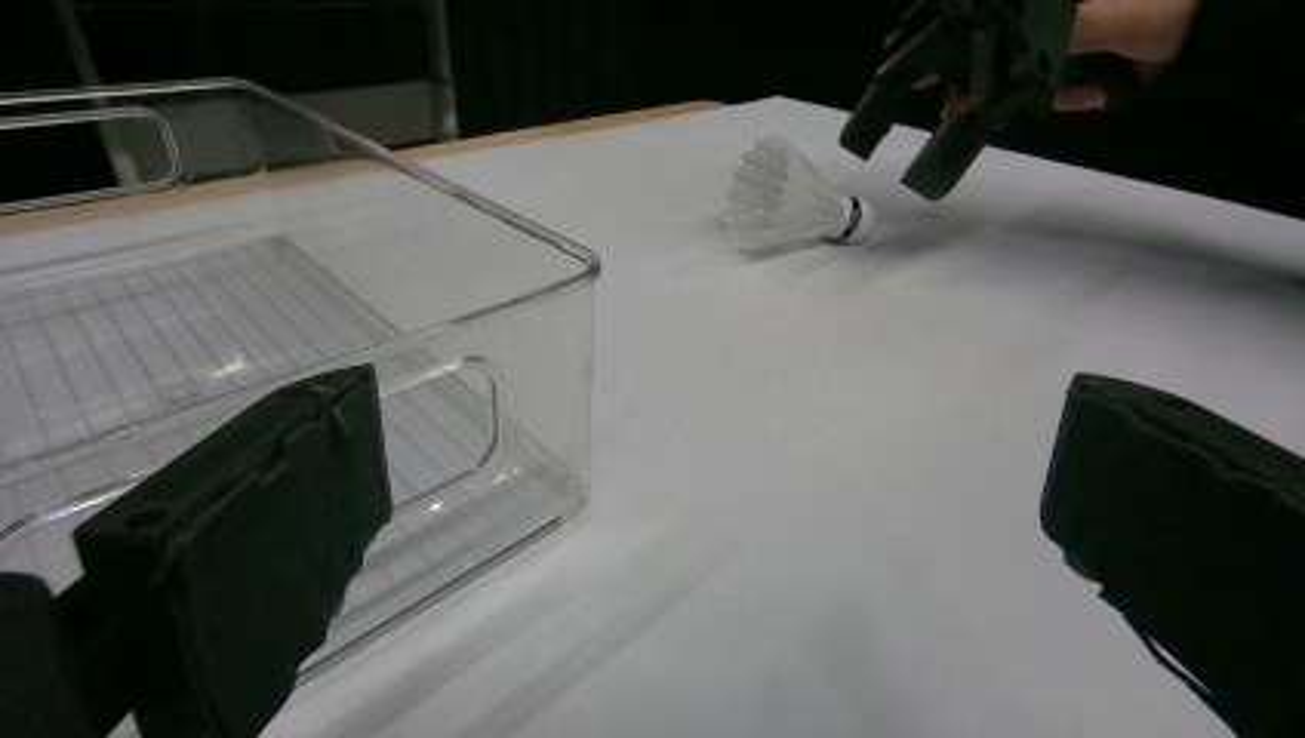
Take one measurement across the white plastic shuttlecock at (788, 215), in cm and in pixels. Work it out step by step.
Physical size ≈ 5.0 cm
Edges: (760, 251), (820, 177)
Size in pixels = √((820 − 760)² + (251 − 177)²) = 95 px
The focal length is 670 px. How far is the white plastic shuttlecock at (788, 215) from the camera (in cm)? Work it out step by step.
Depth = focal length × physical size / size in pixels = 670 × 5.0 / 95 = 35.3 cm
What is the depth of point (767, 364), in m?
0.275
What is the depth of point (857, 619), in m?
0.175
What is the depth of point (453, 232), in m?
0.206
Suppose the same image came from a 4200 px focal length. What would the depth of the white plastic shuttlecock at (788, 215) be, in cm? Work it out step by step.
Depth = focal length × physical size / size in pixels = 4200 × 5.0 / 95 = 221.1 cm
